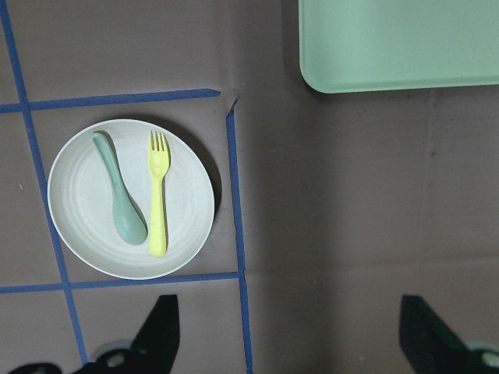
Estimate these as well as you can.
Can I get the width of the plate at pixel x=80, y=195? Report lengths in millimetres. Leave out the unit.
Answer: 198
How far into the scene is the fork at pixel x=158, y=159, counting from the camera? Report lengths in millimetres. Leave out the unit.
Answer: 435
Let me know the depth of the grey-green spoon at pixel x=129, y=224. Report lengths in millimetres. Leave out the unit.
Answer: 458
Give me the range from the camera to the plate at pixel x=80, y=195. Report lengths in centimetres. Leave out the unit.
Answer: 45.6
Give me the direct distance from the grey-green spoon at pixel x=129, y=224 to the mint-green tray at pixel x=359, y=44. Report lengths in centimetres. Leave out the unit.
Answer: 34.9
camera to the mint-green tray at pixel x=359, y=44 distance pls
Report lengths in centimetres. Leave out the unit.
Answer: 41.3
